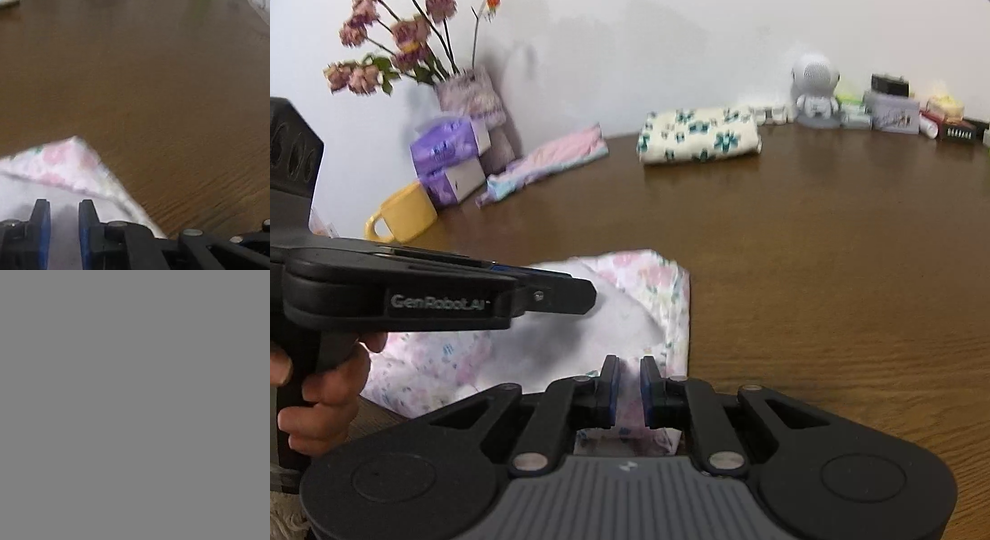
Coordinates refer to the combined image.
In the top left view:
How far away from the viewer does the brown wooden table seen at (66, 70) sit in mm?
324
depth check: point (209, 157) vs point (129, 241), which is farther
point (209, 157)
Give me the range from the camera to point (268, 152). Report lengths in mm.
336
